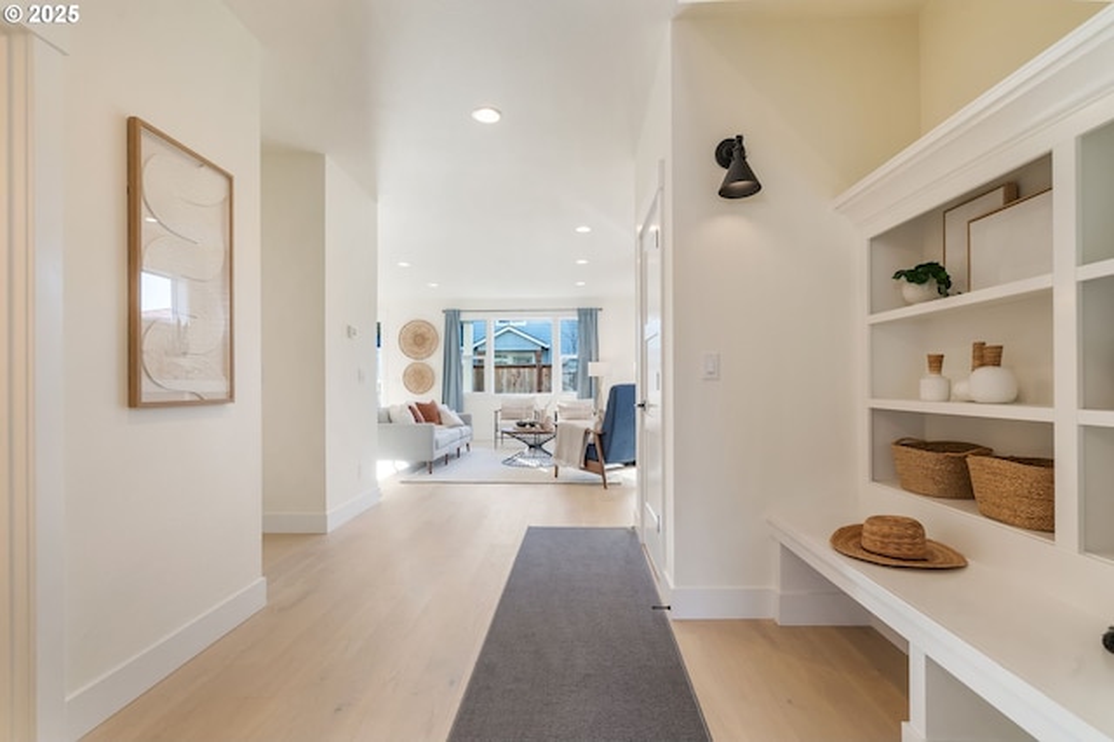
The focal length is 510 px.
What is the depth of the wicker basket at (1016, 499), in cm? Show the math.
Edges: (972, 492), (1055, 492)
Actual size ≈ 24.6 cm
Apparent size = 1055 − 972 = 83 px
Depth = focal length × actual size ÷ apparent size = 510 × 24.6 ÷ 83 = 151.2 cm
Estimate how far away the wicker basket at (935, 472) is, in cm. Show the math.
Edges: (891, 444), (991, 452)
Actual size ≈ 36.9 cm
Apparent size = √((991 − 891)² + (452 − 444)²) = 100 px
Depth = focal length × actual size ÷ apparent size = 510 × 36.9 ÷ 100 = 188.2 cm
